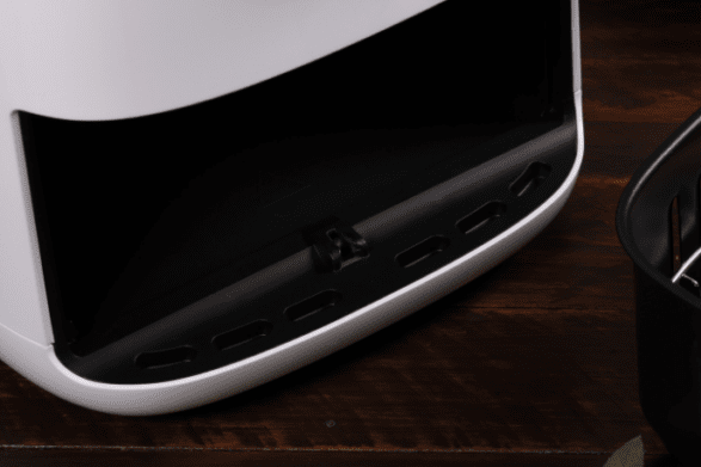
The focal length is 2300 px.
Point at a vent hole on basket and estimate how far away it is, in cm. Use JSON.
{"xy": [675, 233], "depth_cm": 77.2}
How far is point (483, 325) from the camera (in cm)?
87.9
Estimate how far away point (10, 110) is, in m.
0.73
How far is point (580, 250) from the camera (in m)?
0.91
